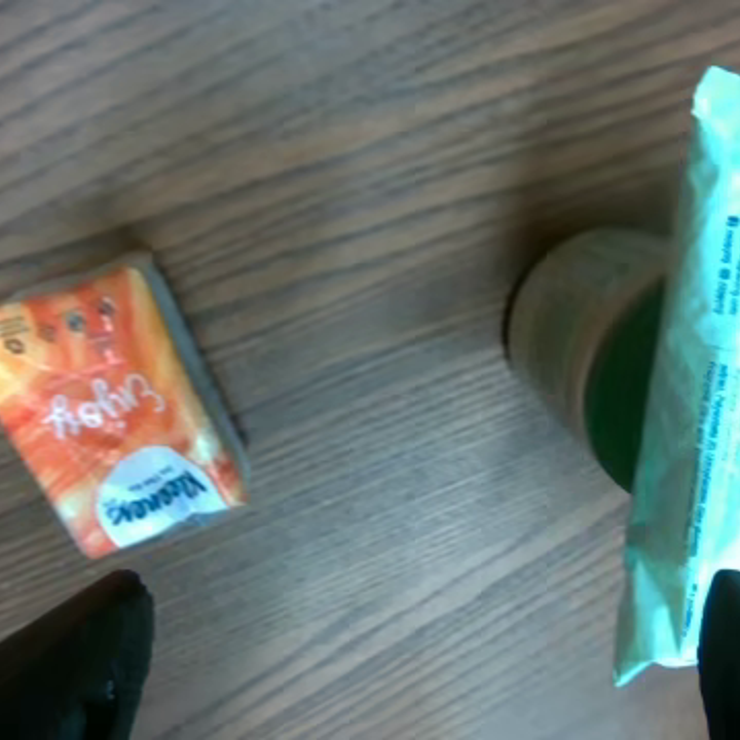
In the wrist camera view, aligning the jaws with the orange packet at (x=79, y=360) takes a move of 9 centimetres left and 0 centimetres up.
Along where the gripper points, the separation between its tips and the orange packet at (x=79, y=360) is 8 centimetres.
